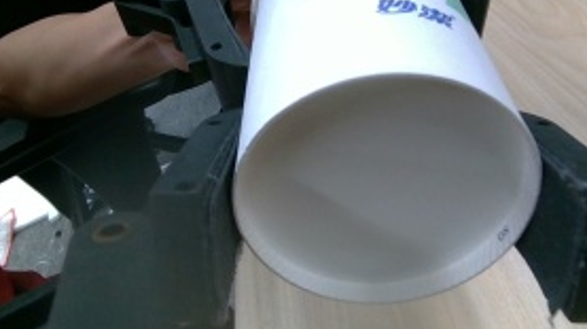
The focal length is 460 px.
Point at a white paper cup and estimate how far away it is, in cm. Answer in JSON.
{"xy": [386, 183], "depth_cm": 6.8}
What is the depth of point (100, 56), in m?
0.358
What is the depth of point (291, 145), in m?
0.063
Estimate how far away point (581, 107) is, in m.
0.258
